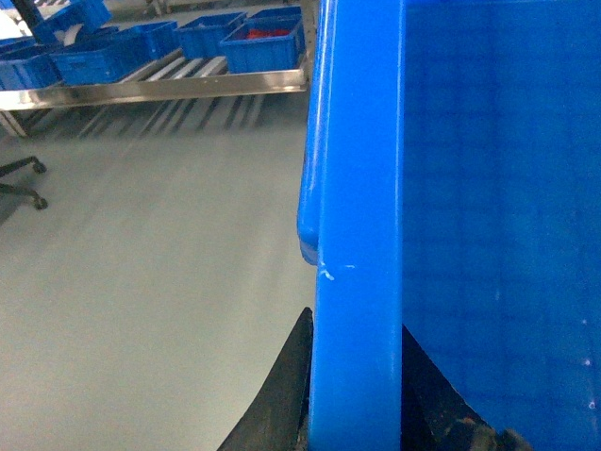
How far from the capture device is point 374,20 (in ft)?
0.266

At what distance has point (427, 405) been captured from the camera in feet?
0.214

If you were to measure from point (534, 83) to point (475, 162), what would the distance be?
0.062 m

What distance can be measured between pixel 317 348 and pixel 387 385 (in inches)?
0.52

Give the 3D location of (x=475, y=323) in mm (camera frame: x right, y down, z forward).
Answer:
(97, 54, 209)

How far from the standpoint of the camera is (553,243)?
0.210 metres

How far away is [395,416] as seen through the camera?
6.2 centimetres

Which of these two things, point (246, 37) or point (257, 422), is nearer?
point (257, 422)

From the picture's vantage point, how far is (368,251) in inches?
2.67

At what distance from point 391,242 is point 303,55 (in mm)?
1979

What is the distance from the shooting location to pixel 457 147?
0.234 metres

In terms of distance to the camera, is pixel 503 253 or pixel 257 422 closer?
pixel 257 422

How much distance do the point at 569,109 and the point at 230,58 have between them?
5.884 feet

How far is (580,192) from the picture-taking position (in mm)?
216

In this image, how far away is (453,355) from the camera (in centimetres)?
21.0

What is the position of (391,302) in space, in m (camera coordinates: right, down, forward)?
(0.016, 0.013, 0.065)

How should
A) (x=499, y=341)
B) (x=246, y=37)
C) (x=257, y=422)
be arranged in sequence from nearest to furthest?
(x=257, y=422), (x=499, y=341), (x=246, y=37)

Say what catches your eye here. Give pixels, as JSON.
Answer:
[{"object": "shelf", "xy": [169, 86]}]
